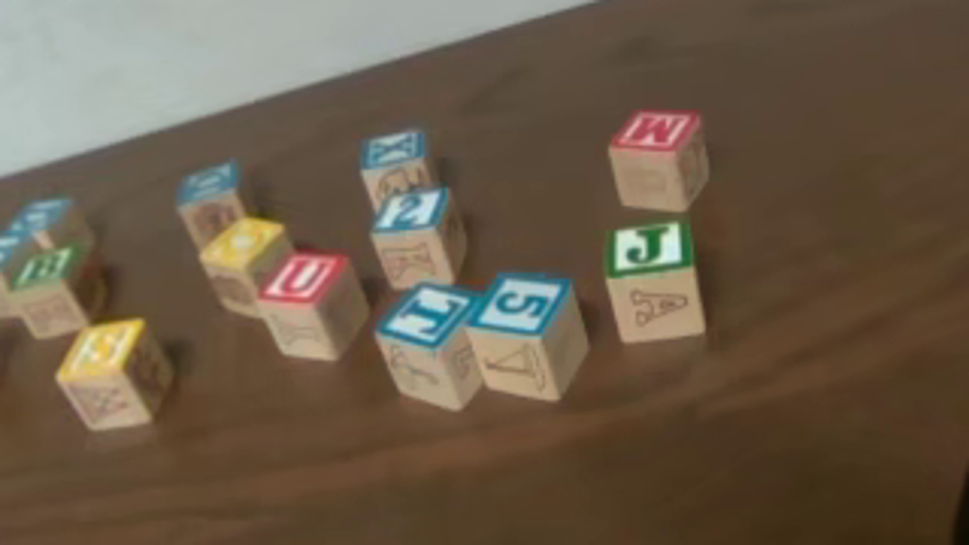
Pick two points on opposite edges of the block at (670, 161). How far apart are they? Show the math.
Actual span: about 3.9 cm
Edges: (613, 161), (707, 161)
Apparent span = 707 - 613 = 94 px
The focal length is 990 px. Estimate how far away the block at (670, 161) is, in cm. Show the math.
Distance = focal length * actual span / apparent span = 990 * 3.9 / 94 = 41.1 cm
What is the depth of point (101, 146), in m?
0.65
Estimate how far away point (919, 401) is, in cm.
29.6
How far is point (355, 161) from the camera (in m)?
0.52
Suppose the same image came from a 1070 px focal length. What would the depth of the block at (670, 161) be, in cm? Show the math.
Distance = focal length * actual span / apparent span = 1070 * 3.9 / 94 = 44.4 cm
